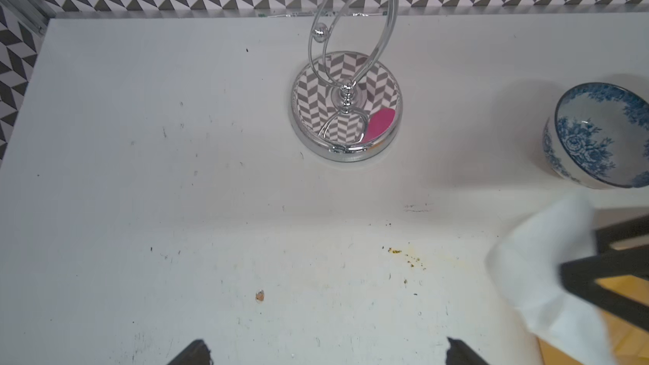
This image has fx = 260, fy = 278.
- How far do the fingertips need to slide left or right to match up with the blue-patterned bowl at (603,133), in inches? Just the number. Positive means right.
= 14.2
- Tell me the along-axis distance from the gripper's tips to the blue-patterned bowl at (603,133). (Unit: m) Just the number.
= 0.252
